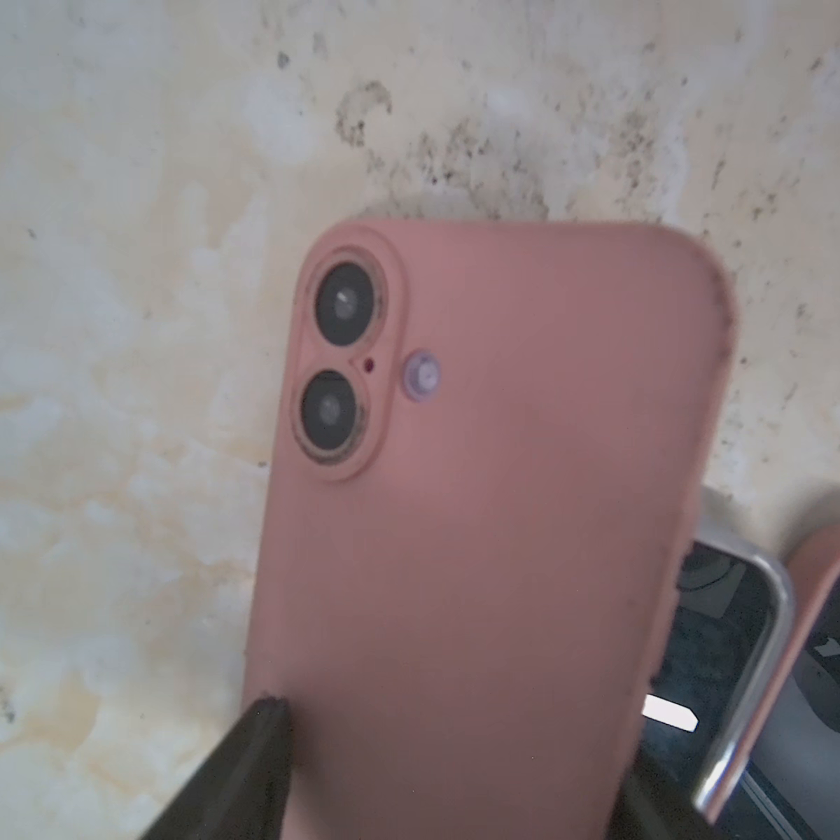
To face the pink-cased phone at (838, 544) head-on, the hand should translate 8.9 centimeters right and 2.6 centimeters up.
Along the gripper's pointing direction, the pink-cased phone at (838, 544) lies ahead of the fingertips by 1.6 centimeters.
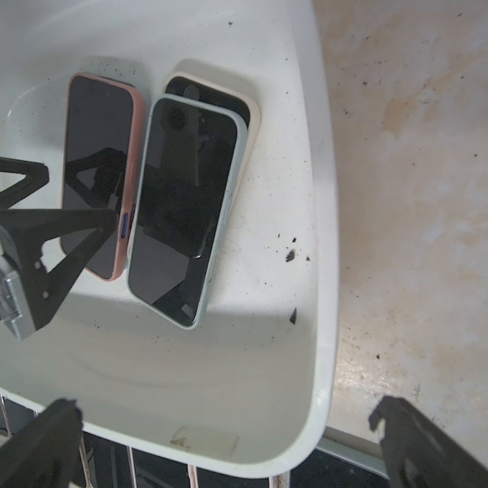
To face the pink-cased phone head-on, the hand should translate 10.6 centimeters left and 6.0 centimeters up.
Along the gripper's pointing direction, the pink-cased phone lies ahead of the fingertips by 19.3 centimeters.
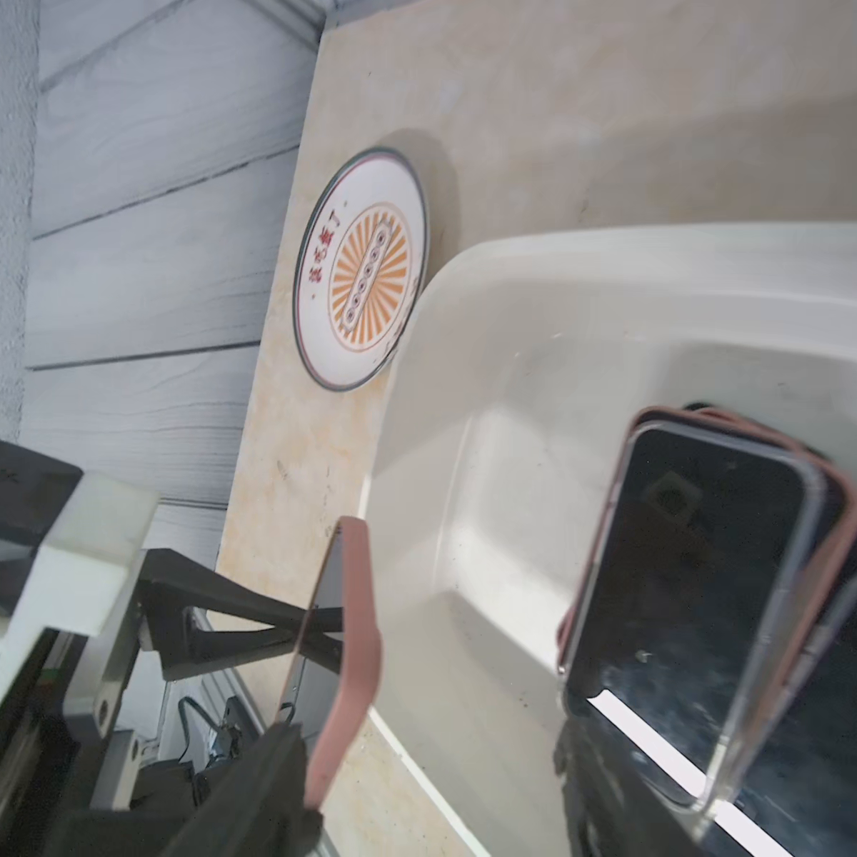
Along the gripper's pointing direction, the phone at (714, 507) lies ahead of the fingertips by 11.0 centimeters.
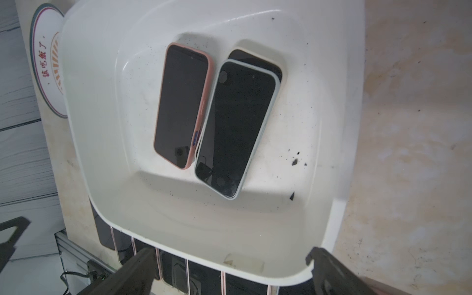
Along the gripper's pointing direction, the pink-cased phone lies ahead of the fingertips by 15.4 centimeters.
